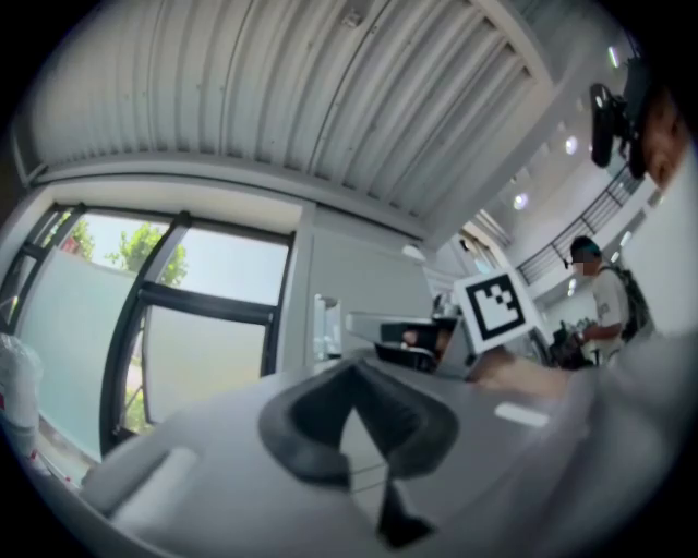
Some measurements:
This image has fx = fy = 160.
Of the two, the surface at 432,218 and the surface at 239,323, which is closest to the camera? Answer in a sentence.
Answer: Between the surface at 432,218 and the surface at 239,323, the one that comes first in depth is the surface at 239,323.
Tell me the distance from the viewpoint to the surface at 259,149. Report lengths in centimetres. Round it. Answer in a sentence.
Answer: The picture puts the surface at 259,149 at a depth of 95 centimetres.
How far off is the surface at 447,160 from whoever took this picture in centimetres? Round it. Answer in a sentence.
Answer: As far as I can tell, the surface at 447,160 is 110 centimetres from the camera.
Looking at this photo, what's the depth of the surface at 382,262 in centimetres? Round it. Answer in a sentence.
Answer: From where the picture was taken, the surface at 382,262 is about 39 centimetres away.
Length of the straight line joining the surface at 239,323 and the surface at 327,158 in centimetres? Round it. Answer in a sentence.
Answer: The estimated distance from the surface at 327,158 to the surface at 239,323 is 128 centimetres.
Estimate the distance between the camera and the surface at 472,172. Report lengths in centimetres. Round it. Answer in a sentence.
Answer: Measured from the camera, the surface at 472,172 is 108 centimetres away.
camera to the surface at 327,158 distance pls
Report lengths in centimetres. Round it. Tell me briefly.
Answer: The depth of the surface at 327,158 is 108 centimetres.
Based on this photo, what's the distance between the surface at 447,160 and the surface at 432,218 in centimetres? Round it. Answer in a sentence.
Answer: distance from the surface at 447,160 to the surface at 432,218 is roughly 57 centimetres
